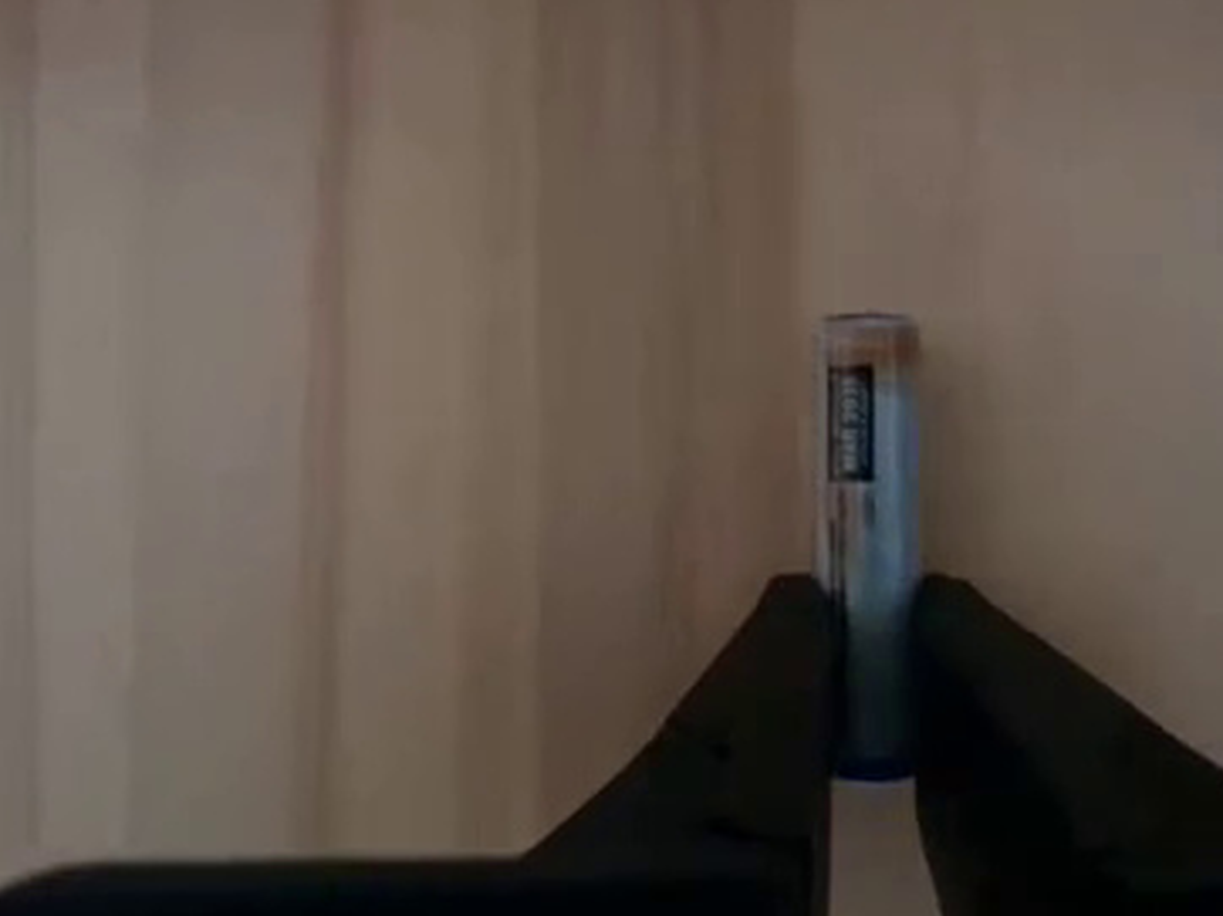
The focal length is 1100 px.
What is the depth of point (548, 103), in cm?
10.9
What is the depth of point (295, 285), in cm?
11.1
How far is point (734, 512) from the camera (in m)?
0.105
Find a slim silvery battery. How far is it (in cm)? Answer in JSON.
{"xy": [876, 512], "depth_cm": 9.7}
